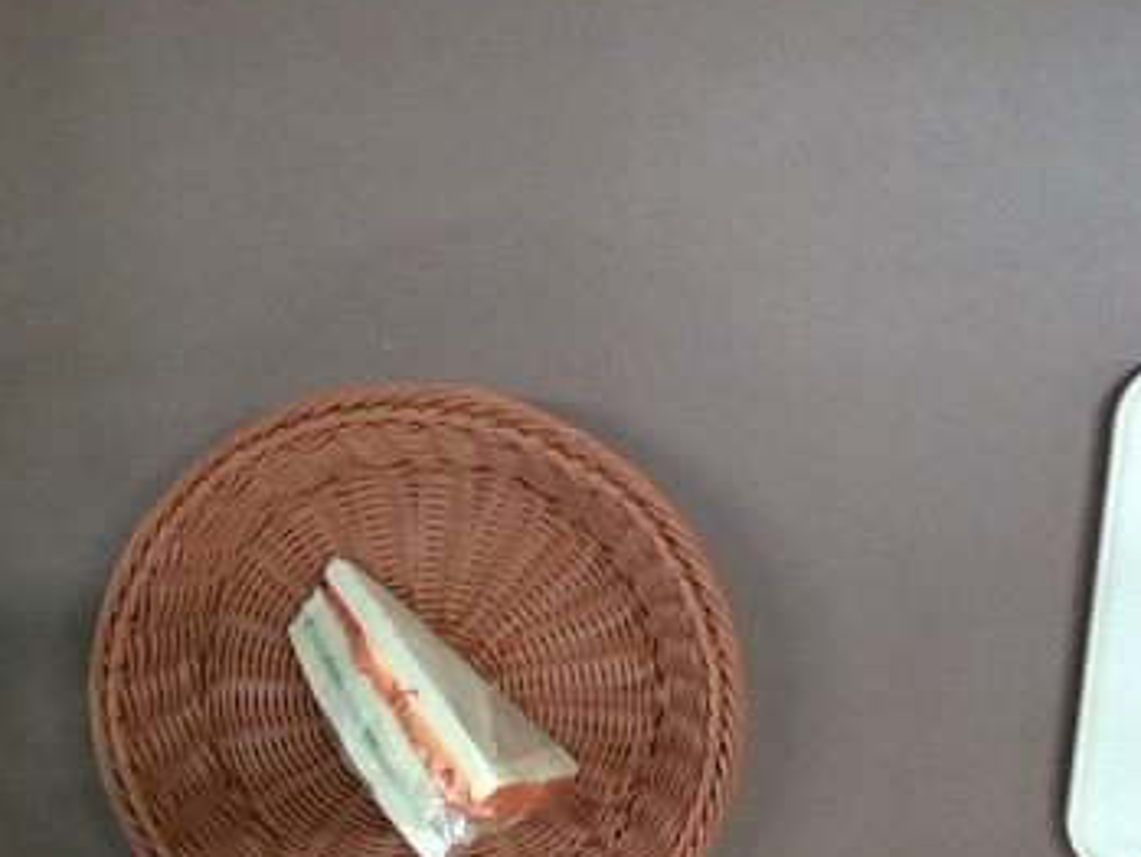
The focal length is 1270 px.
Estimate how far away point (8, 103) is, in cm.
57.1
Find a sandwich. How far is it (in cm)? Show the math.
Position in the image: (452, 763)
Opposite edges: (358, 766), (462, 662)
Apparent size = √((462 - 358)² + (766 - 662)²) = 147 px
True size ≈ 6.5 cm
Distance = focal length × true size / apparent size = 1270 × 6.5 / 147 = 56.2 cm
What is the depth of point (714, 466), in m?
0.612
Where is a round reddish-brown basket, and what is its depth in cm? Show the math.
Position in the image: (541, 554)
Opposite edges: (93, 698), (740, 698)
Apparent size = 740 - 93 = 647 px
True size ≈ 29.5 cm
Distance = focal length × true size / apparent size = 1270 × 29.5 / 647 = 57.9 cm
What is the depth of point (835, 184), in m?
0.590
